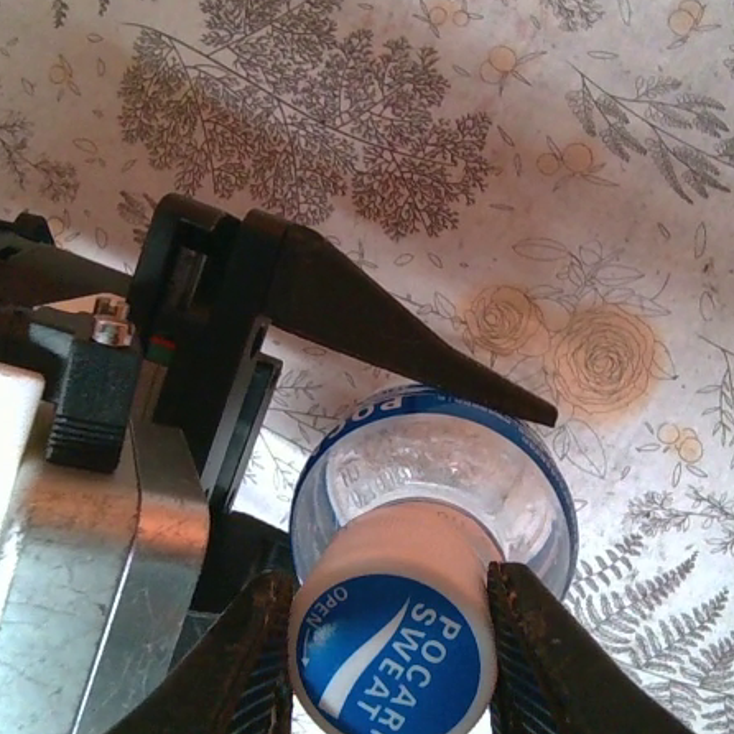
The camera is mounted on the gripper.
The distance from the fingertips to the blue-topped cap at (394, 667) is 1.1 centimetres.
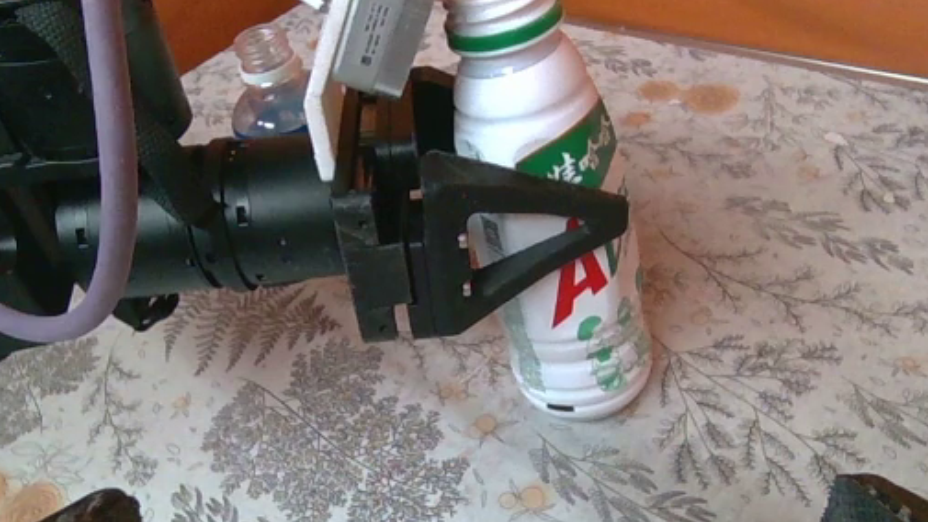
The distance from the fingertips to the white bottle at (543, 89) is 16.9 centimetres.
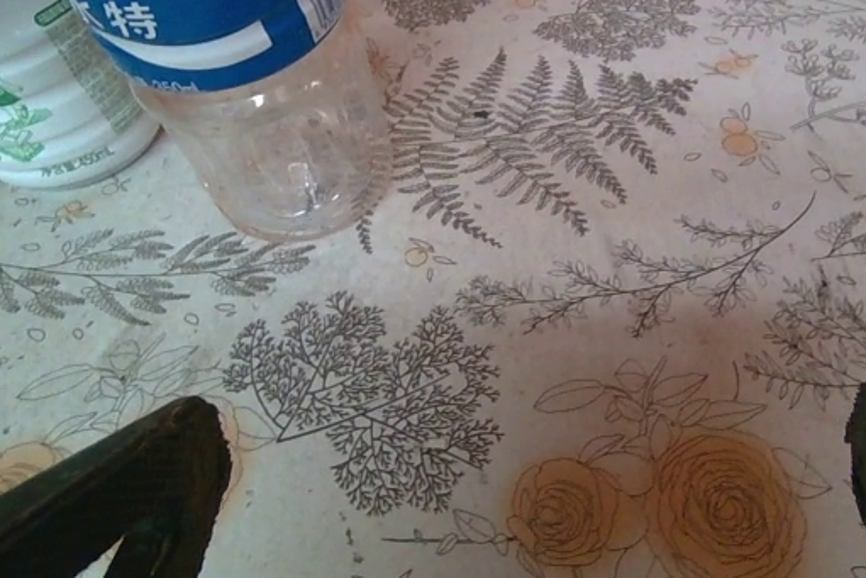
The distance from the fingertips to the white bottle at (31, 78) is 20.0 centimetres.
